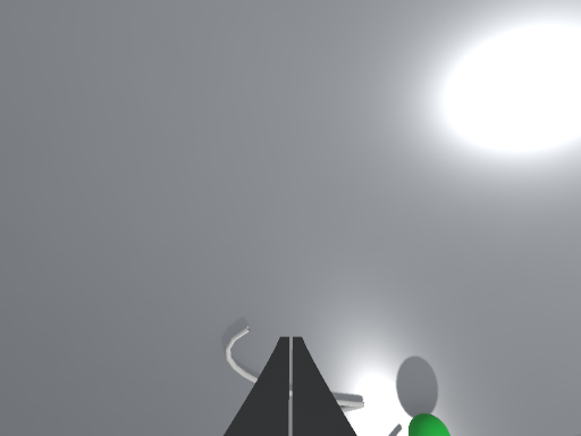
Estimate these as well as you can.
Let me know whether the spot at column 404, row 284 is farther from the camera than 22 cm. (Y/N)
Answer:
Y
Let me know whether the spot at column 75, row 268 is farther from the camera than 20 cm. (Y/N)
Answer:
Y
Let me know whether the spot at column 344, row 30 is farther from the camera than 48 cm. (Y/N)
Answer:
N
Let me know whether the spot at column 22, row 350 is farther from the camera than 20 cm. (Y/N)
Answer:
Y
